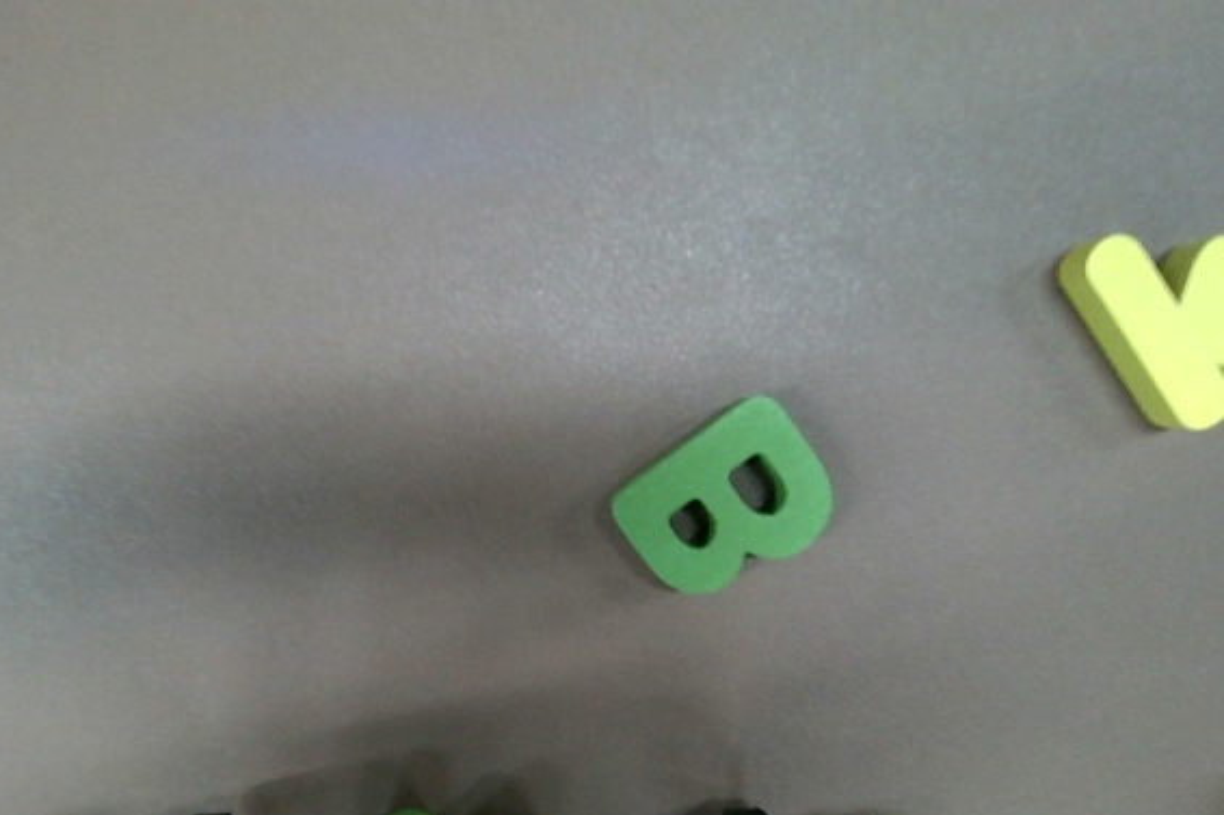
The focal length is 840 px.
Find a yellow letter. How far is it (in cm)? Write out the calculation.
Pixel: (1153, 325)
Edges: (1139, 241), (1139, 409)
Apparent size = 409 − 241 = 168 px
Actual size ≈ 2.6 cm
Depth = focal length × actual size / apparent size = 840 × 2.6 / 168 = 13.0 cm
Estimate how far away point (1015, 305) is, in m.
0.132
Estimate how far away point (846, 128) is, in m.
0.128
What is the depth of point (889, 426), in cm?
13.5
